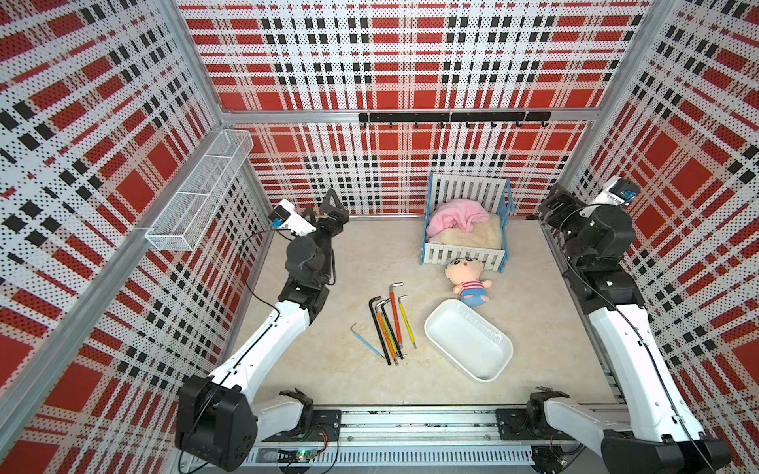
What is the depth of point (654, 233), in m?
0.750
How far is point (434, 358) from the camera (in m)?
0.867
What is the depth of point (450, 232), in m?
1.028
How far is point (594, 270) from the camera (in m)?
0.491
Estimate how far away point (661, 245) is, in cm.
73.2
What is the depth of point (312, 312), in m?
0.572
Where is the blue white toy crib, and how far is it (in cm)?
(465, 222), 102.3 cm
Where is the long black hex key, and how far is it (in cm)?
(370, 303), 97.5 cm
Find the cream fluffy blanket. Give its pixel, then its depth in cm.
(487, 233), 106.3 cm
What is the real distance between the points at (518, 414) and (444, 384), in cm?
20.1
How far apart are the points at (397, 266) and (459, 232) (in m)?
0.260
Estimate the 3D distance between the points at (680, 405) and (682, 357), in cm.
42.7
